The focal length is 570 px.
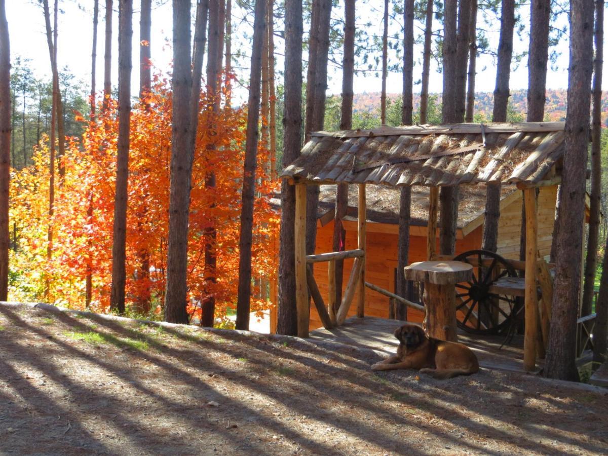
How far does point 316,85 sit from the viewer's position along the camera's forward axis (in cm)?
1195

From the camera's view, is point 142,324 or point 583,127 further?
point 142,324

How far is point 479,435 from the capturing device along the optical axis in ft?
16.3

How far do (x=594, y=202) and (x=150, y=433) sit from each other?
7.77m

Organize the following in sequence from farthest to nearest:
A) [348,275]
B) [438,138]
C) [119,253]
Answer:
[348,275]
[119,253]
[438,138]

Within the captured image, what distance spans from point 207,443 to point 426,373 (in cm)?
304

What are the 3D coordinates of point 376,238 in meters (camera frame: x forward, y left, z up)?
(15.12, -1.92, -0.27)

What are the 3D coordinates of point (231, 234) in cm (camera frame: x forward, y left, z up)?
(1398, 176, -17)

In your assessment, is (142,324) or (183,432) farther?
(142,324)

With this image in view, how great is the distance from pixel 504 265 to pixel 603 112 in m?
36.5

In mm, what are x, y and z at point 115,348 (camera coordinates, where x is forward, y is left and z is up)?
(7465, 2448, -1572)

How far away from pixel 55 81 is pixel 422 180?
15876mm

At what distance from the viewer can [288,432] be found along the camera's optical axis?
4941 mm

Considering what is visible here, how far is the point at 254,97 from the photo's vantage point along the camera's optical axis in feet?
40.8

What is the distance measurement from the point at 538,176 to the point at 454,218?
193 inches

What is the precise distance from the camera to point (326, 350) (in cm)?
788

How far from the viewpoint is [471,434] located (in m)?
5.02

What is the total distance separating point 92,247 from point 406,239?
7341mm

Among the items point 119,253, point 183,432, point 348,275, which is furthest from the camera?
point 348,275

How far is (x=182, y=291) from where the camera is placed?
390 inches

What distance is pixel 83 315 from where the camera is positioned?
370 inches

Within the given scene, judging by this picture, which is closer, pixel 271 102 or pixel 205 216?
pixel 205 216

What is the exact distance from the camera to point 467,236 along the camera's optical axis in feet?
47.1
